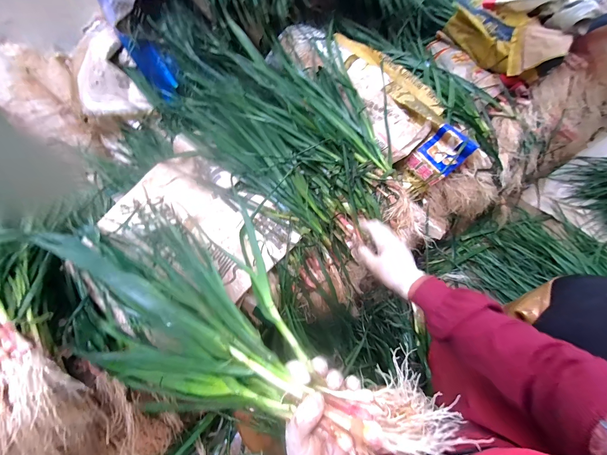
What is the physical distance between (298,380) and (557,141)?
106.1 centimetres

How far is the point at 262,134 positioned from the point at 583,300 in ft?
2.110

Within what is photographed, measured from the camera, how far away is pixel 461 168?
2.243 ft

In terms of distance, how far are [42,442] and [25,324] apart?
150mm

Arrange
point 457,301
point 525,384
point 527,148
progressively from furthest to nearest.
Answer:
point 527,148
point 457,301
point 525,384

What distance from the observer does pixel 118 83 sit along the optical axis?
2.311 feet

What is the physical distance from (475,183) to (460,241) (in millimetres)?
259

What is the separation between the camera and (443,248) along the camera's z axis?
33.81 inches

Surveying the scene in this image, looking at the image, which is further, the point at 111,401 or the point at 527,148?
the point at 527,148

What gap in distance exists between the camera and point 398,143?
0.643 m

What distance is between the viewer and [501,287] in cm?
75.9

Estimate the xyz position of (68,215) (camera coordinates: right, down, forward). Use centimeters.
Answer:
(-47.2, -2.5, 53.2)

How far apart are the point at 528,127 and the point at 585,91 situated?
21.6cm

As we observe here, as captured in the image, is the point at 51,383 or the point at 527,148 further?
the point at 527,148

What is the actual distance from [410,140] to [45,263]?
76.3 cm

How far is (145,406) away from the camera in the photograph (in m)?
0.459

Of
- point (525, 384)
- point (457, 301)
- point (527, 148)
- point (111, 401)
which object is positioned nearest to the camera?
point (525, 384)

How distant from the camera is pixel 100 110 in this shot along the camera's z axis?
2.303 ft

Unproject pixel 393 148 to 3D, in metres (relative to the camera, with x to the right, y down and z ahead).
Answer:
(0.218, -0.191, 0.641)

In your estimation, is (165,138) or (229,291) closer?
(229,291)

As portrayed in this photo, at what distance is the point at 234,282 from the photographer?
1.724ft

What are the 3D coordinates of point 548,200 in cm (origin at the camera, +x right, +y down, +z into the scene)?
(85.8, -9.4, 92.9)

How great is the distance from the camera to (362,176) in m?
0.613
